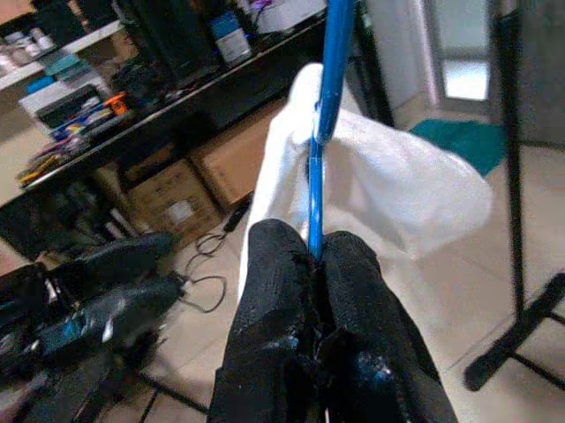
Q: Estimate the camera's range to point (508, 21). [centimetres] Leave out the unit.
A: 49.8
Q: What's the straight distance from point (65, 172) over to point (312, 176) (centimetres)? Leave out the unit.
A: 127.4
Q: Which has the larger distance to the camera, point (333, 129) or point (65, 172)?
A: point (65, 172)
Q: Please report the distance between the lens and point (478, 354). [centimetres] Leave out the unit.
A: 85.1
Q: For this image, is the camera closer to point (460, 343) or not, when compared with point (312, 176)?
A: No
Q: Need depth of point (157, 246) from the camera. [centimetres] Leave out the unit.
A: 25.9
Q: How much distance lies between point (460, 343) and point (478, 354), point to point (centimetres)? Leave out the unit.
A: 4.4
